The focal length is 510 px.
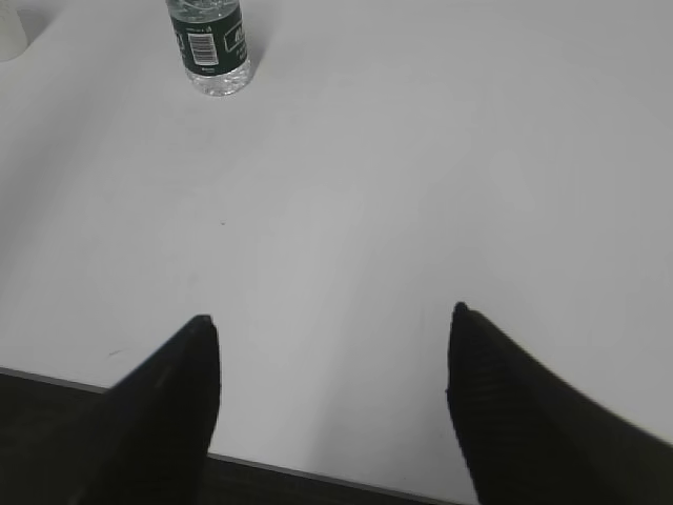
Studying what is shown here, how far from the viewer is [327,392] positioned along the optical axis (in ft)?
1.090

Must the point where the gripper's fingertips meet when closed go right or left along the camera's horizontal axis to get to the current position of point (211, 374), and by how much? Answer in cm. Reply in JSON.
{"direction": "left", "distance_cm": 2.6}

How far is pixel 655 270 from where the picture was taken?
1.263 ft

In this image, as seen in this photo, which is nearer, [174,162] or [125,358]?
[125,358]

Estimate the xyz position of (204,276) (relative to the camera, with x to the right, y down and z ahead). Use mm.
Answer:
(-99, 31, 381)

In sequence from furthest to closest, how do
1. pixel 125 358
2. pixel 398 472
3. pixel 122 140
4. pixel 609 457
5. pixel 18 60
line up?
pixel 18 60
pixel 122 140
pixel 125 358
pixel 398 472
pixel 609 457

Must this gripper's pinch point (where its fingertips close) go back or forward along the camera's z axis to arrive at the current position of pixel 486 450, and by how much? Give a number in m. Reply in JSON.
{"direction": "back", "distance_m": 0.023}

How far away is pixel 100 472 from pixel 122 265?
34.8cm

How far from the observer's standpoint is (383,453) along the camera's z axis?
311 millimetres

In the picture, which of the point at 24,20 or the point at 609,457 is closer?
the point at 609,457

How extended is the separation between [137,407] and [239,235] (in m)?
0.327

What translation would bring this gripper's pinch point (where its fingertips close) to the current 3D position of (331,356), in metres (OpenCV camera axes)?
(-0.004, 0.057, 0.225)

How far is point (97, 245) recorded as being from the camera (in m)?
0.396

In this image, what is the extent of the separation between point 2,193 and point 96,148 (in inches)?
3.16

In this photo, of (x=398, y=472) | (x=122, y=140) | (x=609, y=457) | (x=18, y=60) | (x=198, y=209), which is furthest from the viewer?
(x=18, y=60)

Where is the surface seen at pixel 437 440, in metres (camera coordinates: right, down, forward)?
(0.060, 0.125, 0.315)

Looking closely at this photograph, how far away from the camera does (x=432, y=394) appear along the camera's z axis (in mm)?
331

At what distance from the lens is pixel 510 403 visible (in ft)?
0.283

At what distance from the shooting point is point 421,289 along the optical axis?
0.375m

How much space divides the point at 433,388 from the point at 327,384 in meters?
0.068

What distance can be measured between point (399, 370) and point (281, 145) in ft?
0.740

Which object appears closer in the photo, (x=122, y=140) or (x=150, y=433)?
(x=150, y=433)

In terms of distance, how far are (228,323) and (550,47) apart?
17.19 inches

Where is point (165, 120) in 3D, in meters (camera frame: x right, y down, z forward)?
(-0.159, -0.104, 0.477)

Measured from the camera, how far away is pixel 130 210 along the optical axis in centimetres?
41.6

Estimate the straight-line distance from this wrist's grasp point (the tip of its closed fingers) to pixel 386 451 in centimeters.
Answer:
22.0

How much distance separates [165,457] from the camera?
85 mm
